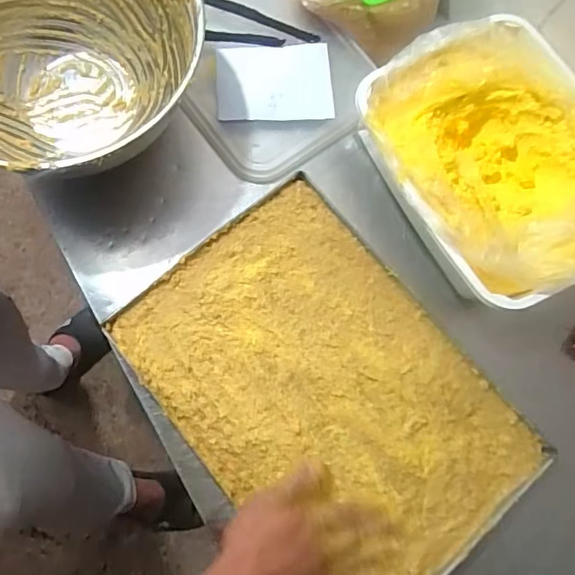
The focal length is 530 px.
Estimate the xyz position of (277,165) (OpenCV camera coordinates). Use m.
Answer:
(-0.013, -0.152, 0.649)

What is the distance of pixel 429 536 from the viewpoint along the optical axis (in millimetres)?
597

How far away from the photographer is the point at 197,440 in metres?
0.569

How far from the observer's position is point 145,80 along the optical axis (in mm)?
647

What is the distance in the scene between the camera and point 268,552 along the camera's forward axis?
1.576ft

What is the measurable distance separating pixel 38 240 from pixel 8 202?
146mm

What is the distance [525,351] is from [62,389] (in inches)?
41.98

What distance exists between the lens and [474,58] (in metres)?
0.621

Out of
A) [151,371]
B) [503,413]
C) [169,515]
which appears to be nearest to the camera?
[151,371]

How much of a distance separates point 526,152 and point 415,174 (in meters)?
0.172

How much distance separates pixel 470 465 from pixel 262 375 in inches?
9.39

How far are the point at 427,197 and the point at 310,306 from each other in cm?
17.5

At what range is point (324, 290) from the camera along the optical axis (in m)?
0.627

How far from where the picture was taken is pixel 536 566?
65.0 cm

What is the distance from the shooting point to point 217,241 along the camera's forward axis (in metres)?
0.616

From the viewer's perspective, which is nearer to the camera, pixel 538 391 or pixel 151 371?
pixel 151 371

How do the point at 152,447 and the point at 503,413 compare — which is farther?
the point at 152,447

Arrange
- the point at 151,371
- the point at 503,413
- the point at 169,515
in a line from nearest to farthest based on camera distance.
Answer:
the point at 151,371 → the point at 503,413 → the point at 169,515

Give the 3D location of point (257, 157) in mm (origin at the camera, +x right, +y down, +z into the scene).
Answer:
(-38, -163, 650)

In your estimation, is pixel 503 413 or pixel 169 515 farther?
pixel 169 515

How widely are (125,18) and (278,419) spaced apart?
1.724ft

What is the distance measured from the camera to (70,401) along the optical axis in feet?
4.335

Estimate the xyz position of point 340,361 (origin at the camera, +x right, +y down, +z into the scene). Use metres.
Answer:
(0.055, 0.078, 0.604)
